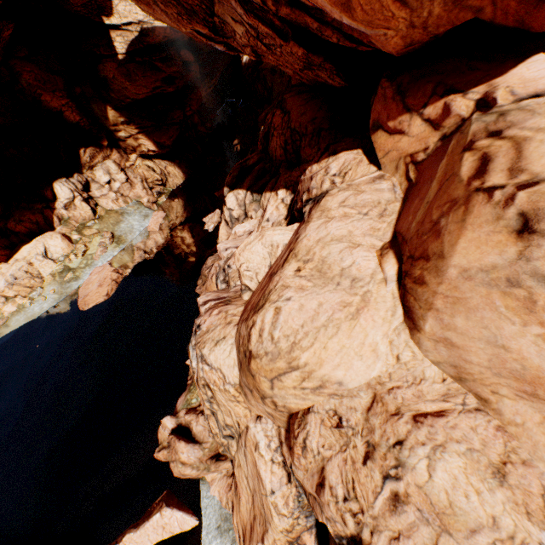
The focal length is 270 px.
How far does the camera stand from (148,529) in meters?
11.1

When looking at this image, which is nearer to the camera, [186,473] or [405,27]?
[405,27]

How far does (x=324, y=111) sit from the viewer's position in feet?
50.1

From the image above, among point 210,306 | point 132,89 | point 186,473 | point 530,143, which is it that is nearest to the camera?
point 530,143

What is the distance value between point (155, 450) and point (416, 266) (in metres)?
14.8

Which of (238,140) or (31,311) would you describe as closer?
(31,311)

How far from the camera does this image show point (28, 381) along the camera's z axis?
18.9 meters

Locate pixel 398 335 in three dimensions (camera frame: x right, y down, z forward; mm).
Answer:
(2735, 1354, 5895)

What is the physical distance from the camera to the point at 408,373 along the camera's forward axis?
17.9 ft

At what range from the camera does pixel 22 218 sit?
25984 mm

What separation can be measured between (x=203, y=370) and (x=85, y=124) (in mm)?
32245

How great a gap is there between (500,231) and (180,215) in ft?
97.4

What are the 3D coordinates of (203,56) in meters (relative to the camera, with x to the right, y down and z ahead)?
(-8.79, -27.36, 34.53)

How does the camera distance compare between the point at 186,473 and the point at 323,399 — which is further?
the point at 186,473

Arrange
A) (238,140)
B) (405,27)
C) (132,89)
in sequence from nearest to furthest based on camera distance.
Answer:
(405,27) < (132,89) < (238,140)

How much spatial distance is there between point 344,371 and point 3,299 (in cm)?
3146

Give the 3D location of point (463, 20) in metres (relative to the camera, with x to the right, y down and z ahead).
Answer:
(4.48, -5.92, 6.39)

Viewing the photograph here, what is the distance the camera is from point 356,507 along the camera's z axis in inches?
177

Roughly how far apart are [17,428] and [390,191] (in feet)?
78.2

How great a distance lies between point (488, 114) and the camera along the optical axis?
576cm

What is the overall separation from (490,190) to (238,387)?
24.8ft

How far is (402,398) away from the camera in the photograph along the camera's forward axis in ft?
17.0

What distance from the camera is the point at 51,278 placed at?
25719mm
